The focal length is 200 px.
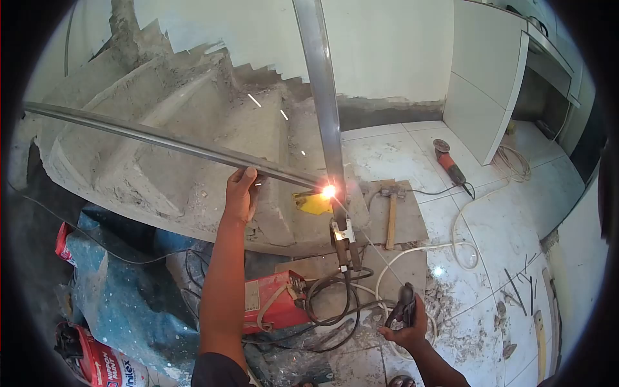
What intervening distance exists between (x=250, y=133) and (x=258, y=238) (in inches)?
13.90

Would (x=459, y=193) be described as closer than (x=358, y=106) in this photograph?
Yes

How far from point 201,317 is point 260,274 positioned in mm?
440

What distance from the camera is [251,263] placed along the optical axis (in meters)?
0.73

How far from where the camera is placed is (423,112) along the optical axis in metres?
1.08

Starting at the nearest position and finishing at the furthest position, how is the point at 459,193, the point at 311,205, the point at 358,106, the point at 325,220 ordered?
1. the point at 311,205
2. the point at 325,220
3. the point at 459,193
4. the point at 358,106

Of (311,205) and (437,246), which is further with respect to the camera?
(437,246)

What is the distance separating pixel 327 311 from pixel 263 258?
0.33 m

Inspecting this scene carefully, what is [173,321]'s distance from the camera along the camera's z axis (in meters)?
0.47

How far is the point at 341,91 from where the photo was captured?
95.8cm

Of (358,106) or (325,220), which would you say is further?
(358,106)

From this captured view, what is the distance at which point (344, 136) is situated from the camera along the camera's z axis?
3.648 ft

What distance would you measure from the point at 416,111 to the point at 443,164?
45.0cm

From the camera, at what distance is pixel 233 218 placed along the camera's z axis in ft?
1.22

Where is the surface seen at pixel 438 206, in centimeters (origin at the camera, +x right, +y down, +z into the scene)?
(55.7, 5.4, 74.2)

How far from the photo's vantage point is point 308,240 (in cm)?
61.9

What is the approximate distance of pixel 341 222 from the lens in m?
0.53

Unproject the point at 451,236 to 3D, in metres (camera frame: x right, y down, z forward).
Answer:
(0.570, 0.173, 0.652)

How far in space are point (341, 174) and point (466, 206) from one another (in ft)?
2.39

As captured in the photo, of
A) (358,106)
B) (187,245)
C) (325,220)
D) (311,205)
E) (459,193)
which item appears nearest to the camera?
(311,205)

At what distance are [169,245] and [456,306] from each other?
130.2 centimetres

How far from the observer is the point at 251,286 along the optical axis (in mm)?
486

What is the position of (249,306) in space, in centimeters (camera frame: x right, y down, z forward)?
(-16.4, 29.6, 44.5)
